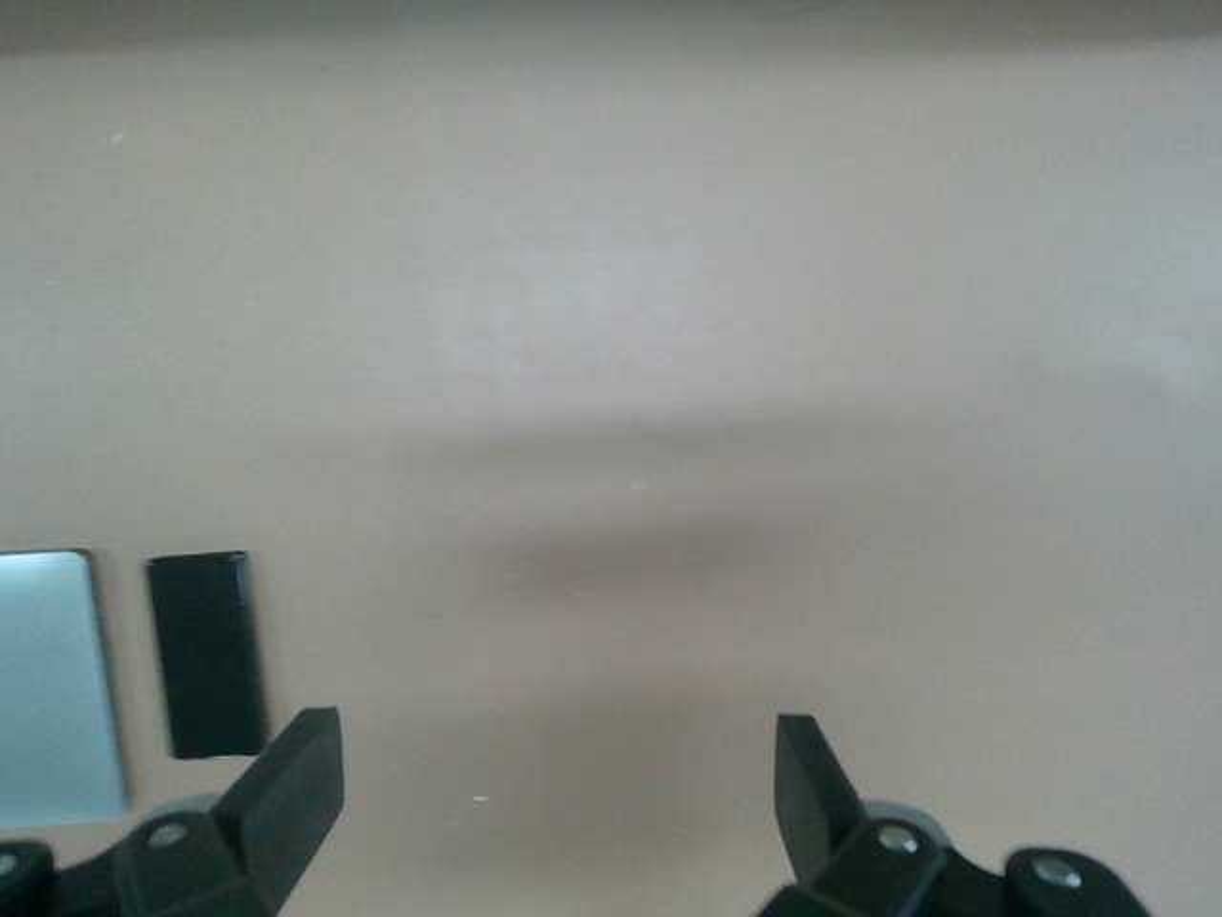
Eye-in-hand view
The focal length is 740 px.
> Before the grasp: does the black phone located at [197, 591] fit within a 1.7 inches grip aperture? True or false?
false
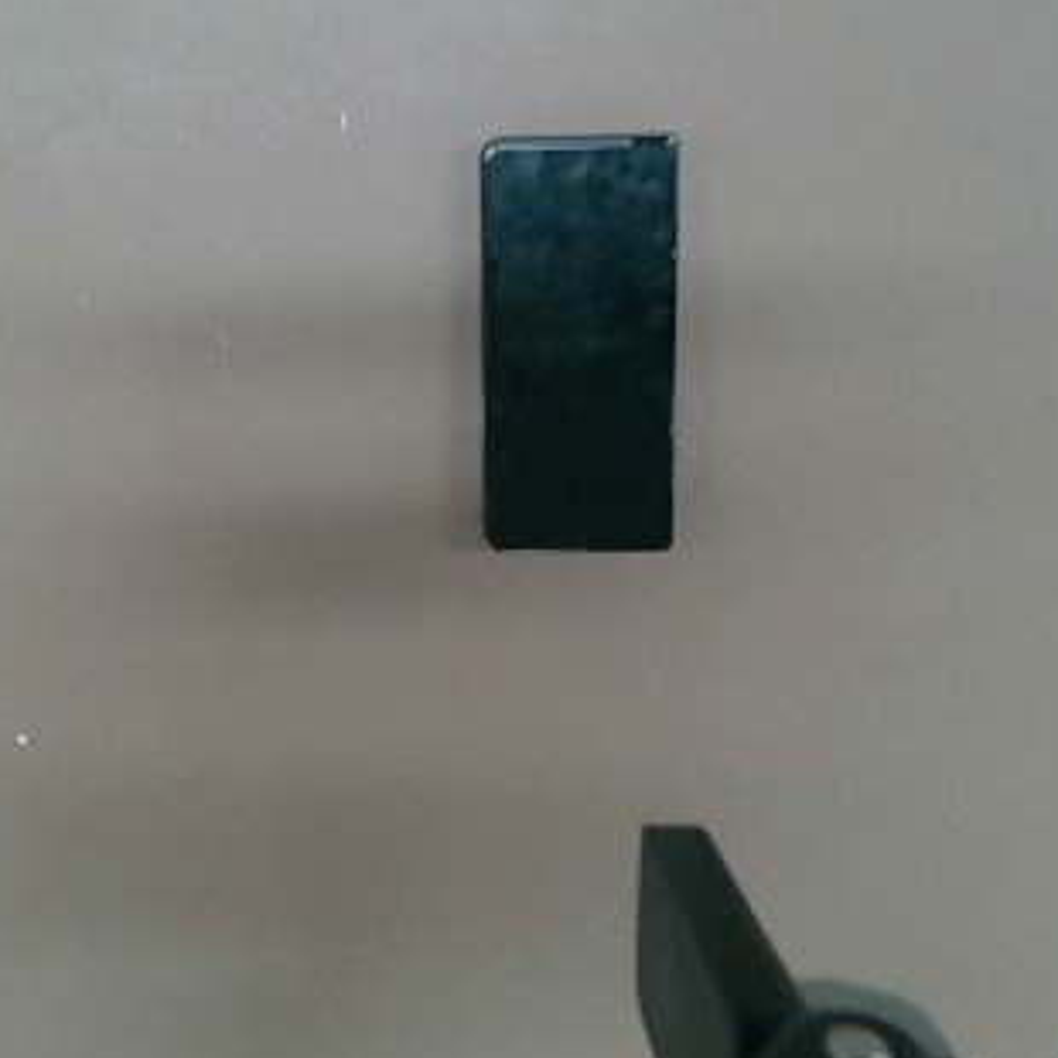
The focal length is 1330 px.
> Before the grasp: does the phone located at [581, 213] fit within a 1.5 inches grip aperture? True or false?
false
